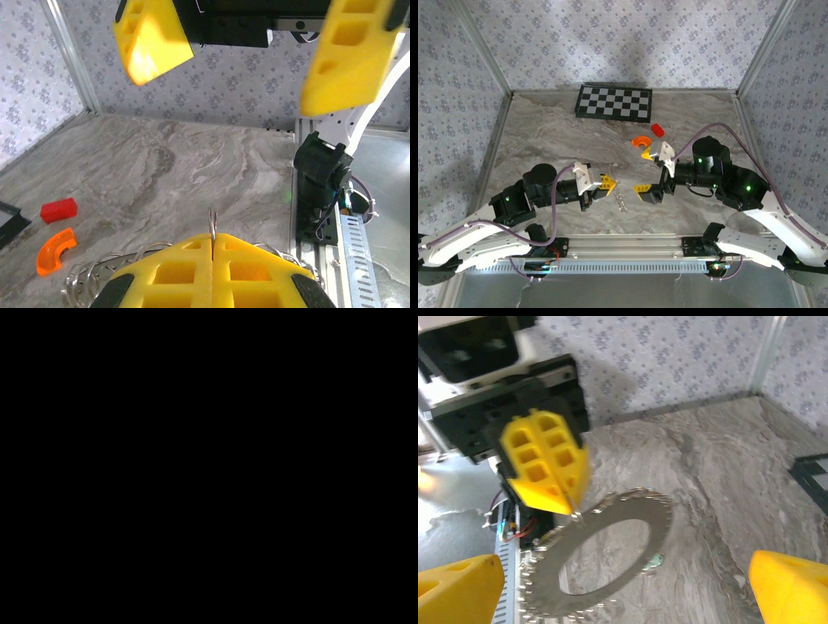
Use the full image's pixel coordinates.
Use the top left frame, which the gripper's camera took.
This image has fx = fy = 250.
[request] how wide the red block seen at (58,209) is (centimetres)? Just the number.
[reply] 3.9
